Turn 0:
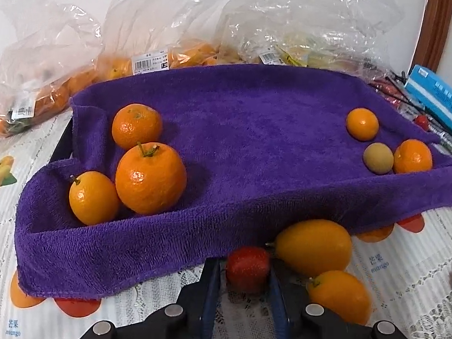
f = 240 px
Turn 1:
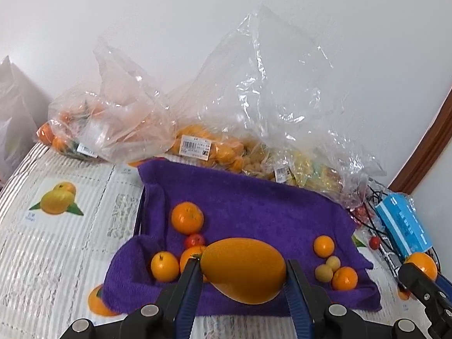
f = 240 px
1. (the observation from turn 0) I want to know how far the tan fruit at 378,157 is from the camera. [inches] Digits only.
6.9
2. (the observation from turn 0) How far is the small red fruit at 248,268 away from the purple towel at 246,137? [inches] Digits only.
5.1
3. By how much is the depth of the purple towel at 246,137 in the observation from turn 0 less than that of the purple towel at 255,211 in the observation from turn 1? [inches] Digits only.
7.2
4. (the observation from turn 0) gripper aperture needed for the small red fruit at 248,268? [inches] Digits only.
0.8
